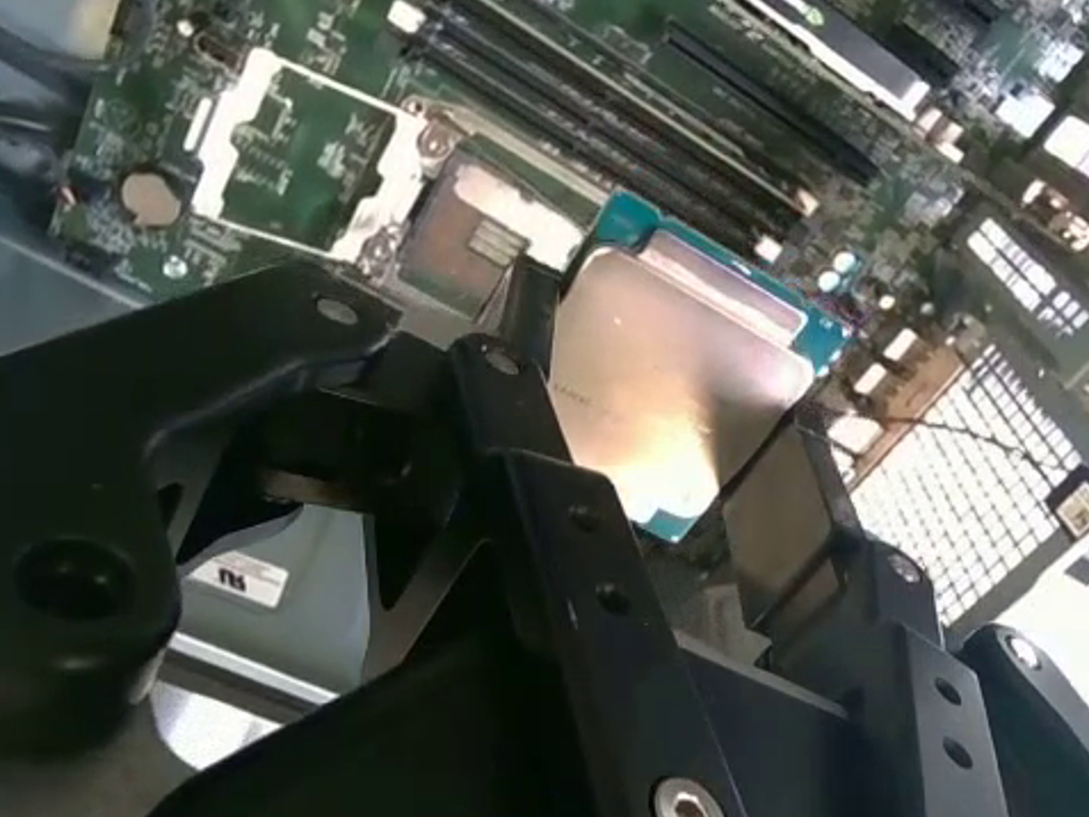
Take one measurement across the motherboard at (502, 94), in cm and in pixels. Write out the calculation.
Real size ≈ 33.5 cm
Edge pixels: (94, 94), (1053, 94)
Size in the image = 1053 − 94 = 959 px
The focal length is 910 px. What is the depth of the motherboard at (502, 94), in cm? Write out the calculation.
Depth = focal length × real size ÷ size in the image = 910 × 33.5 ÷ 959 = 31.8 cm
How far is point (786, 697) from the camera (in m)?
0.088
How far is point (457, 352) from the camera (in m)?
0.113
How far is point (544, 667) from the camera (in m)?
0.072
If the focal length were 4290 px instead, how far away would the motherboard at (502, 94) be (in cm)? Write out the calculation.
Depth = focal length × real size ÷ size in the image = 4290 × 33.5 ÷ 959 = 149.9 cm
